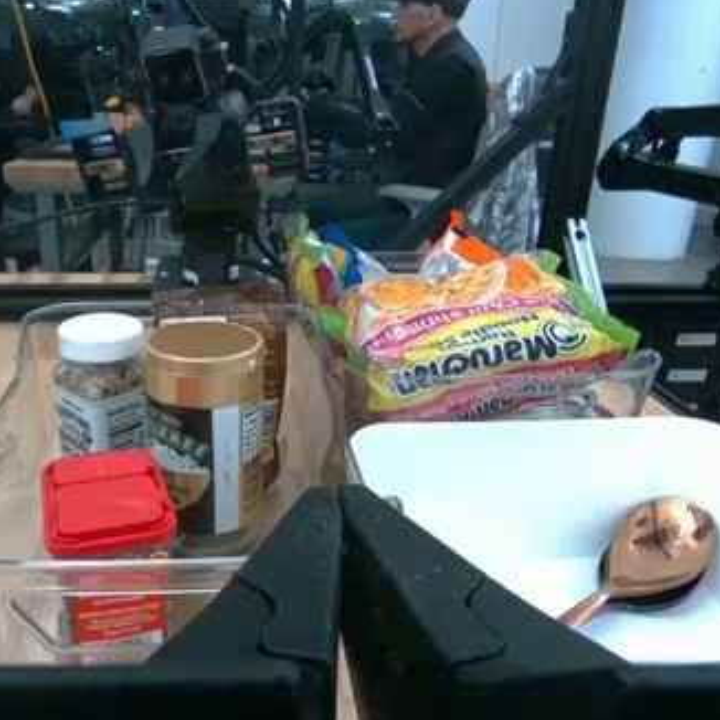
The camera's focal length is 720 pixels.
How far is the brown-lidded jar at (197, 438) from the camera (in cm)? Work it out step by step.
Physical size ≈ 5.6 cm
Opposite edges: (149, 438), (261, 438)
Size in pixels = 261 - 149 = 112 px
Distance = focal length × physical size / size in pixels = 720 × 5.6 / 112 = 36.0 cm
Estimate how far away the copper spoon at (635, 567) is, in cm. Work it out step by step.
Physical size ≈ 3.3 cm
Opposite edges: (618, 525), (647, 595)
Size in pixels = √((647 - 618)² + (595 - 525)²) = 76 px
Distance = focal length × physical size / size in pixels = 720 × 3.3 / 76 = 31.3 cm
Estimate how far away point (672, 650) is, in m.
0.316
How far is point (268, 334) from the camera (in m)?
0.411
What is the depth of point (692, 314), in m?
0.787
